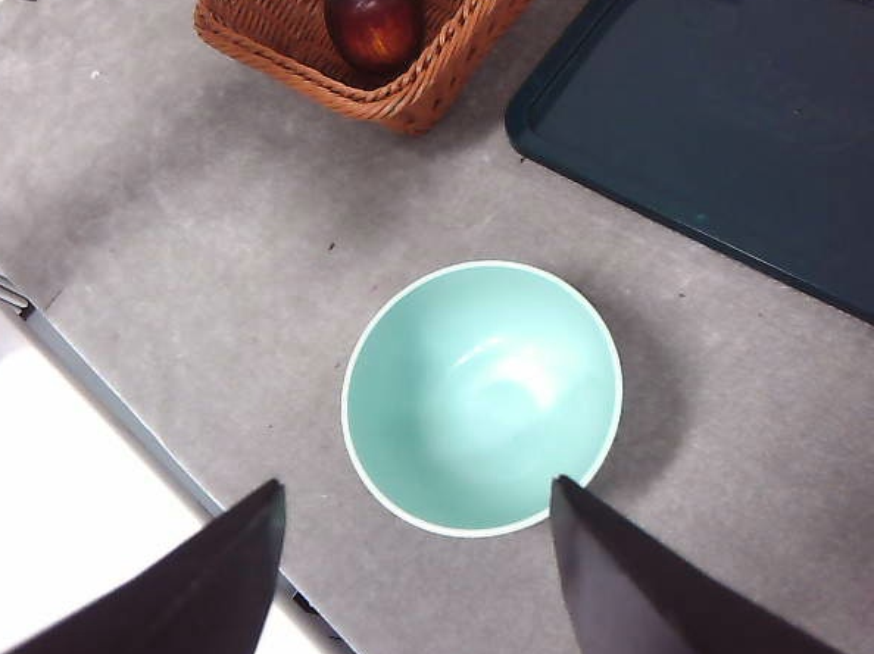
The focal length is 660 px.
Input: how far left right up down to get on the plum
Reply in plain English.
Output: You'd go 1.0 in left and 4.1 in up.
Input: How far am I from the bowl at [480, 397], measured at the fingertips? Reply in plain English.
Output: 8.4 in away.
